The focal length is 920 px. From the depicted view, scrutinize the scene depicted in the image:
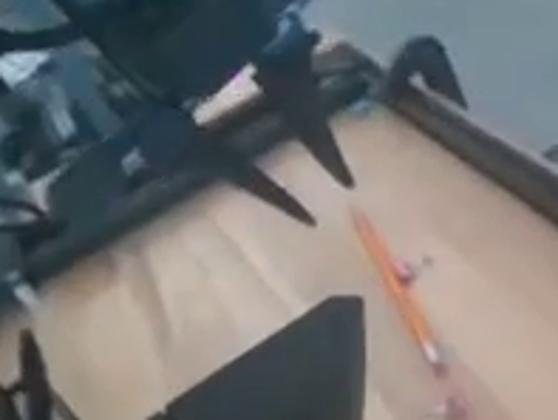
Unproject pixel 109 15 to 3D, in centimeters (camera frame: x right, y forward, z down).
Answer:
(-7.0, 41.1, -8.3)

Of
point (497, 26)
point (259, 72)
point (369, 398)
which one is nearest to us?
point (259, 72)

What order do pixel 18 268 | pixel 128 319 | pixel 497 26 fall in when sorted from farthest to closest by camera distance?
pixel 497 26
pixel 18 268
pixel 128 319

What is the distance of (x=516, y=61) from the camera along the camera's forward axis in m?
2.54

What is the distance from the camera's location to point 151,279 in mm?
694

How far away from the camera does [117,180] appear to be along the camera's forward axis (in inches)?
16.30

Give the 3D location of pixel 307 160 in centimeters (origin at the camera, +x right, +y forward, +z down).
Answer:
(2.5, 74.0, -3.9)

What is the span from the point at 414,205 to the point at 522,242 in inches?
3.94

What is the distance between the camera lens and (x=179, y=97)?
1.387 ft

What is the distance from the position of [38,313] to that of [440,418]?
36.8cm

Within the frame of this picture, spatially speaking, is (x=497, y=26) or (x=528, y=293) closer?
(x=528, y=293)

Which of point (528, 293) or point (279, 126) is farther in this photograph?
point (279, 126)

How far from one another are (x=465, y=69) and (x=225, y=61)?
2309 mm

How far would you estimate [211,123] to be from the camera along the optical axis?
32.17 inches

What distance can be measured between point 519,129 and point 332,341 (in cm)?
225.8

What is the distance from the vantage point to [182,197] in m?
0.77

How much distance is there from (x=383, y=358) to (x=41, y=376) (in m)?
0.18

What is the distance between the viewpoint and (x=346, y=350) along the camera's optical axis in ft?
0.30

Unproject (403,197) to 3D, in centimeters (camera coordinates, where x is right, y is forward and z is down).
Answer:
(8.8, 63.9, -0.9)

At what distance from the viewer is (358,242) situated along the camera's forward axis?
619 millimetres

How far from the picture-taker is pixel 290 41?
432 millimetres

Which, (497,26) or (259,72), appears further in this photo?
(497,26)

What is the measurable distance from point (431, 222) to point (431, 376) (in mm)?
138
